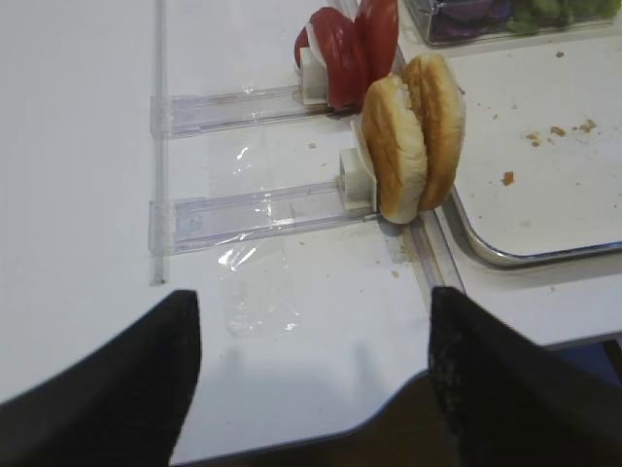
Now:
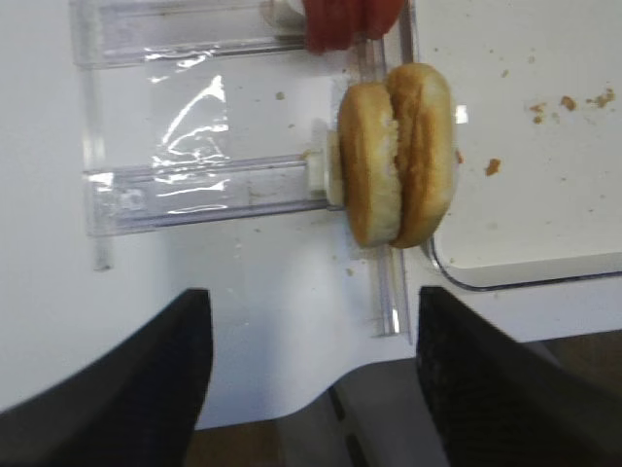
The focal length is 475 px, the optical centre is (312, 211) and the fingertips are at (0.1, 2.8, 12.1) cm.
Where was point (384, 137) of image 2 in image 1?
[398, 90]
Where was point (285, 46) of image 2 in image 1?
[313, 116]
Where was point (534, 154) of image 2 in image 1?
[541, 167]
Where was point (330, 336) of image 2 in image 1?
[384, 337]
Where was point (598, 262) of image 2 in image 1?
out of view
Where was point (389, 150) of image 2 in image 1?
[404, 98]
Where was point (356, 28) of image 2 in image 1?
[366, 79]
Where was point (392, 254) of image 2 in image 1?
[434, 256]
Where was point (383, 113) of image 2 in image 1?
[394, 80]
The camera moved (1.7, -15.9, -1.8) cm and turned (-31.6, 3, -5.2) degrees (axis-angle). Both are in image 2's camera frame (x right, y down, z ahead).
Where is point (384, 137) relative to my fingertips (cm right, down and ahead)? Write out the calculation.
Match in image 1: (398, 90)
Lens distortion: small
Corrected for the turn = (398, 90) rotated by (31.6, -3, 5.2) degrees = (429, -262)
Disparity in y = -262 - 137 = -399 px
Pixels from centre = -262 - 211 = -473 px
Depth = (focal length · move down - pixels from centre · move ahead) / disparity = (475 · (-15.9) - (-473) · (-1.8)) / (-399) = (-7552.5 - 851.4) / (-399) = -8403.9 / (-399) = 21.1 cm
Right of the camera = (x - centre x) · depth / focal length = (384 - 312) · 21.1 / 475 = 3.2 cm
Down from the camera = (y - centre y) · depth / focal length = (137 - 211) · 21.1 / 475 = -3.3 cm
From the fingertips = (right, down, depth) - fingertips = (3.2, -3.3, 21.1) - (0.1, 2.8, 12.1) = (3.1, -6.1, 9.0) cm
Between the fingers? no
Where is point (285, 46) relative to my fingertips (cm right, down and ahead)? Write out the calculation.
Match in image 1: (313, 116)
Lens distortion: small
Corrected for the turn = (313, 116) rotated by (31.6, -3, 5.2) degrees = (310, -231)
Disparity in y = -231 - 46 = -277 px
Pixels from centre = -231 - 211 = -442 px
Depth = (focal length · move down - pixels from centre · move ahead) / disparity = (475 · (-15.9) - (-442) · (-1.8)) / (-277) = (-7552.5 - 795.6) / (-277) = -8348.1 / (-277) = 30.1 cm
Right of the camera = (x - centre x) · depth / focal length = (285 - 312) · 30.1 / 475 = -1.7 cm
Down from the camera = (y - centre y) · depth / focal length = (46 - 211) · 30.1 / 475 = -10.5 cm
From the fingertips = (right, down, depth) - fingertips = (-1.7, -10.5, 30.1) - (0.1, 2.8, 12.1) = (-1.8, -13.3, 18.0) cm
Between the fingers? no
